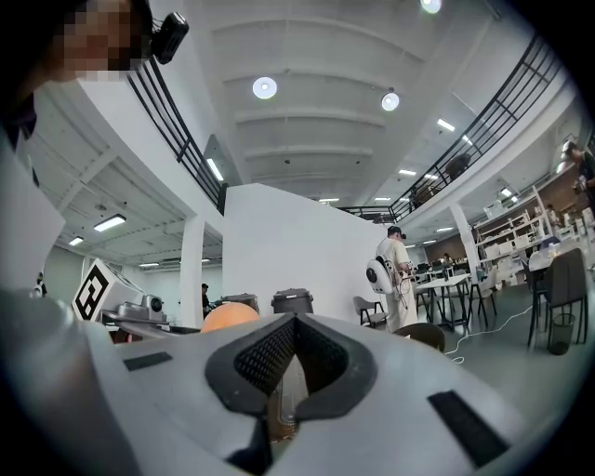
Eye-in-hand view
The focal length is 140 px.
Question: Need depth of the surface at (x=340, y=299) from the camera.
Answer: ~2.5m

Question: Where along the depth axis is the surface at (x=202, y=130), counting from the camera?
Answer: ~2.1m

Question: Is the camera closer to the surface at (x=313, y=271) than to the surface at (x=318, y=172)? Reply YES or NO.
Answer: YES

Question: Estimate the camera's range to the surface at (x=408, y=218).
Answer: ~3.9m

Question: distance from camera to the surface at (x=227, y=231)?
Answer: ~2.7m

Question: What's the distance from my viewpoint to the surface at (x=333, y=234)?
Answer: ~2.8m

